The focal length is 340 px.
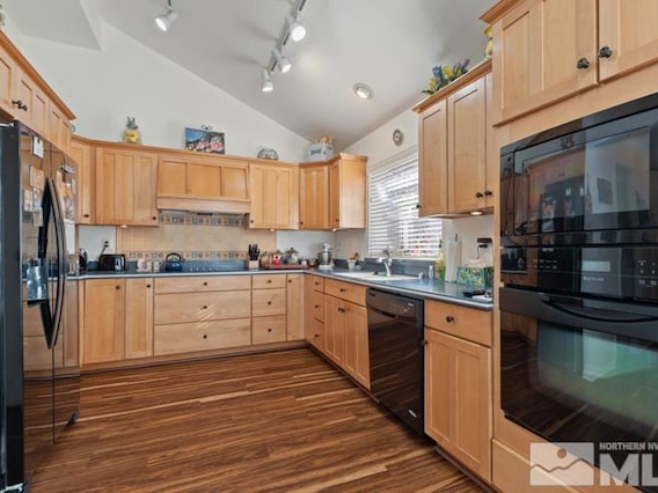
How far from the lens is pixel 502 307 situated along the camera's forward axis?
1506mm

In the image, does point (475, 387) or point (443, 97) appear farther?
point (443, 97)

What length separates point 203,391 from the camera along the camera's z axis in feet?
9.38

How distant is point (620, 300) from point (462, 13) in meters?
1.97

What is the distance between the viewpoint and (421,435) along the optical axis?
6.76 feet

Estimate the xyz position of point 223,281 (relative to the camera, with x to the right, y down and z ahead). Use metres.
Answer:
(-1.15, 0.38, 3.75)

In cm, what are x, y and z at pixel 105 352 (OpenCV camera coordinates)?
(-213, 101, 334)

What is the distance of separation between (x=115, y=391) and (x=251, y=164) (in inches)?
105

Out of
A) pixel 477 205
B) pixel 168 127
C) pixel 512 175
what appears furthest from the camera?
pixel 168 127

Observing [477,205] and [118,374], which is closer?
[477,205]

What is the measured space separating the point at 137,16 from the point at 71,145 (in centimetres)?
146

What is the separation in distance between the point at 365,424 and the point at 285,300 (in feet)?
6.44

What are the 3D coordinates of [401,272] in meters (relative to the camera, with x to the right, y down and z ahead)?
(0.72, 0.26, 3.37)

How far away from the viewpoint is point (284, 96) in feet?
12.9

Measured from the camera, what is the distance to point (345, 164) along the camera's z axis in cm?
400

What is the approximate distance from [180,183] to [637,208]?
3.91 m

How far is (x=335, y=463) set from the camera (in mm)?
1874

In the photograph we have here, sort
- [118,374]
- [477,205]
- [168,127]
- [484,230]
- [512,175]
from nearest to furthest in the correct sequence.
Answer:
[512,175] → [477,205] → [484,230] → [118,374] → [168,127]

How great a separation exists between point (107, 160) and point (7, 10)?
1.49 metres

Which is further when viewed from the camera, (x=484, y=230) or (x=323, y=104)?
(x=323, y=104)

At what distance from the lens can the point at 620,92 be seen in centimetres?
111

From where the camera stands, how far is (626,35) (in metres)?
1.07

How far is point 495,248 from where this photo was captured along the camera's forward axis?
1.59 meters
